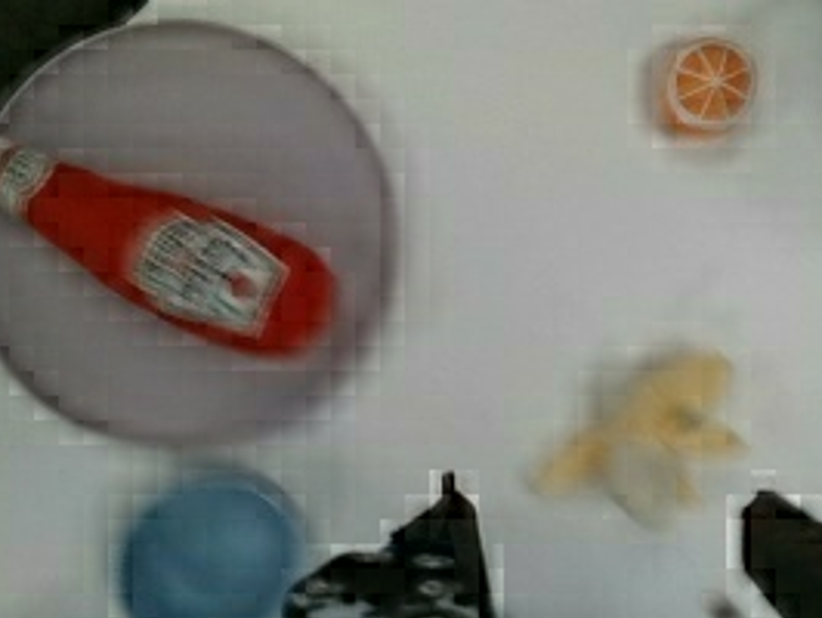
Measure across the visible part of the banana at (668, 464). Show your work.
True size ≈ 7.6 cm
Opposite edges: (616, 408), (700, 498)
Apparent size = √((700 - 616)² + (498 - 408)²) = 123 px
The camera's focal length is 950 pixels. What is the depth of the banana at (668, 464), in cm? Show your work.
Depth = focal length × true size / apparent size = 950 × 7.6 / 123 = 58.7 cm
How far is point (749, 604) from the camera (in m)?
0.589
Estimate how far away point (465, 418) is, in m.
0.585
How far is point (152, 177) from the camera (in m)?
0.574
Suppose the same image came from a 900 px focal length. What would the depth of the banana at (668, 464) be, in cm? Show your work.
Depth = focal length × true size / apparent size = 900 × 7.6 / 123 = 55.6 cm
